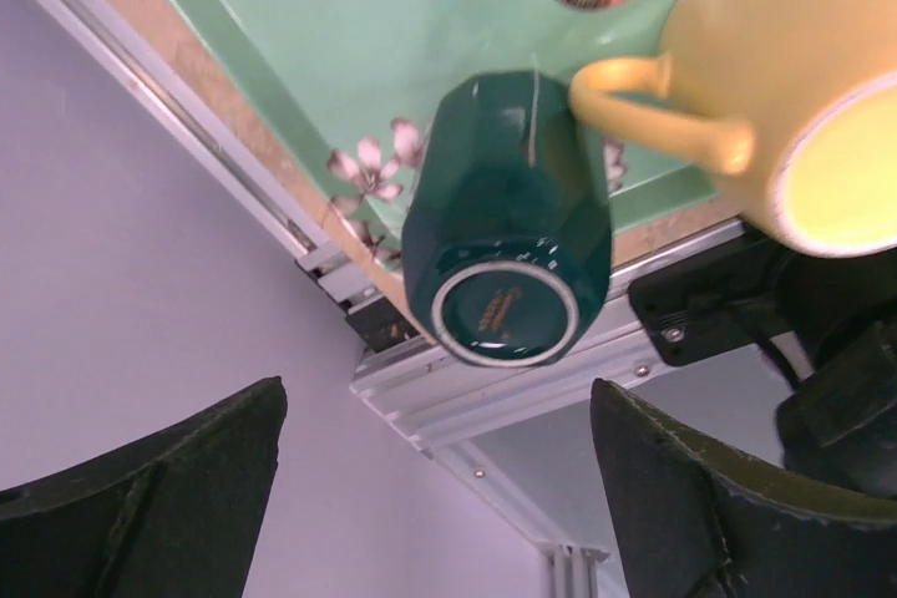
**Does the dark green mug at [507, 224] fit in 89 mm of space side to side?**
yes

**Looking at this photo, what's the depth of the dark green mug at [507, 224]? I need it in millimetres. Just the number.**
160

**Where along the depth axis is the yellow mug at [826, 90], counting from the camera? I need it in millimetres. Just the number.**
132

